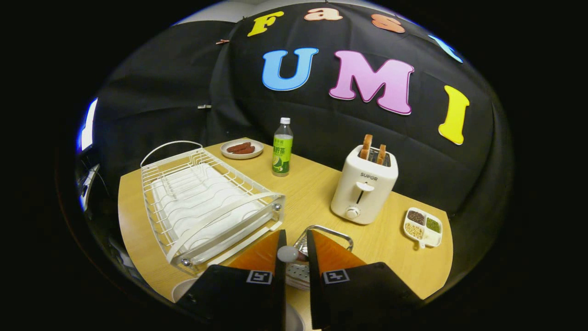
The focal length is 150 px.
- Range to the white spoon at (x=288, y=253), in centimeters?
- 9.3 centimeters
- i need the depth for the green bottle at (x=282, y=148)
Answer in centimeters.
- 43.3 centimeters
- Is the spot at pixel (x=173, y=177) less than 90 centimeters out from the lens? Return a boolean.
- true
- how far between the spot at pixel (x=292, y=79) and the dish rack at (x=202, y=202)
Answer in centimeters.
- 67.5 centimeters
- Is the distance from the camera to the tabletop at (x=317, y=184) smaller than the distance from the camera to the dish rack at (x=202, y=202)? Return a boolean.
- false
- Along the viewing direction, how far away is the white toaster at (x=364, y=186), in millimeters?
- 268 millimeters
